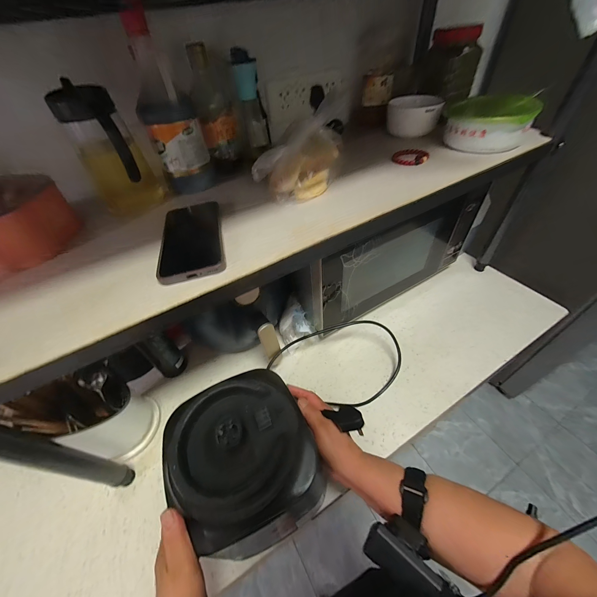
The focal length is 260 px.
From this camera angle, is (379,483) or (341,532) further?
(341,532)

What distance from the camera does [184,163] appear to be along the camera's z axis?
0.421 metres

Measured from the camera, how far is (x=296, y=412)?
32.8cm

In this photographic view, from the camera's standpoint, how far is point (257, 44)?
485mm

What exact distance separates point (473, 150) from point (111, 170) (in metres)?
0.618

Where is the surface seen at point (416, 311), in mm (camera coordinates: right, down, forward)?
(297, 34, 650)

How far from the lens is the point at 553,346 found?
4.027 feet

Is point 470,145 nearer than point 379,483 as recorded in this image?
No

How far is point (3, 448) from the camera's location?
0.283 m

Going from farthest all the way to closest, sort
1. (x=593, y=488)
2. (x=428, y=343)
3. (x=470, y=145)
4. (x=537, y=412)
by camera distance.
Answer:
(x=537, y=412) > (x=593, y=488) > (x=428, y=343) > (x=470, y=145)

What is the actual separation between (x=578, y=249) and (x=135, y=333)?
1.234 m

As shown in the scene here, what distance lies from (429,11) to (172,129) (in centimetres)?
64.3

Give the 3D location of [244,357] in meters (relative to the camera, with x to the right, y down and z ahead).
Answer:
(-0.128, 0.141, 0.612)

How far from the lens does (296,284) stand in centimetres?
60.1

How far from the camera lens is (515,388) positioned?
1.198 m

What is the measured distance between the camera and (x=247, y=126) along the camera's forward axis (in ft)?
1.606

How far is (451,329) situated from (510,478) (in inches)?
33.58

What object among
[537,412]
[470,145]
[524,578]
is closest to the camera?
[524,578]

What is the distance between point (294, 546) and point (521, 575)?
0.968m

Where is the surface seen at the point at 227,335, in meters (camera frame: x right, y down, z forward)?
(-0.144, 0.074, 0.522)

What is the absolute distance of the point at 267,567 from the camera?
0.895 meters

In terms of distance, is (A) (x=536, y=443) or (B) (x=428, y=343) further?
(A) (x=536, y=443)

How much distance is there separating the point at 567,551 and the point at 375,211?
390 mm
